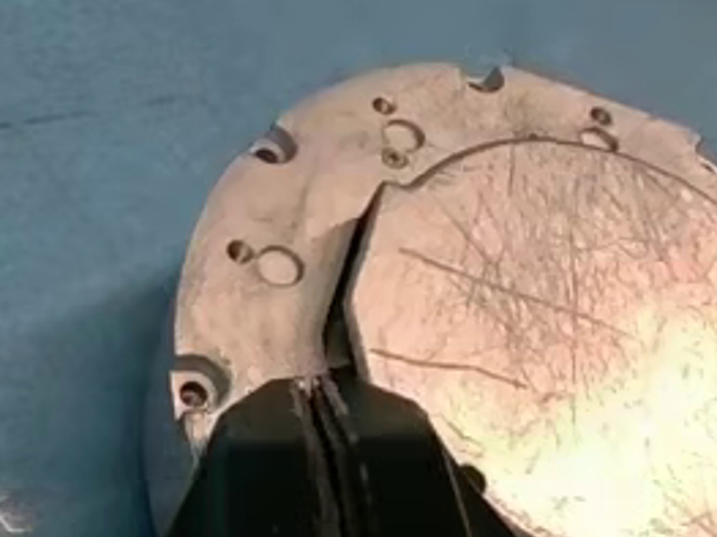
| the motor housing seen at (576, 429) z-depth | 11 cm. |
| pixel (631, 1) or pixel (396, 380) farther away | Pixel (631, 1). |
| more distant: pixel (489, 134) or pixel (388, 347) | Pixel (489, 134). |
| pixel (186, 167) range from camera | 17 cm. |
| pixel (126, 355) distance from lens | 14 cm. |
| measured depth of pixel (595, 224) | 12 cm. |
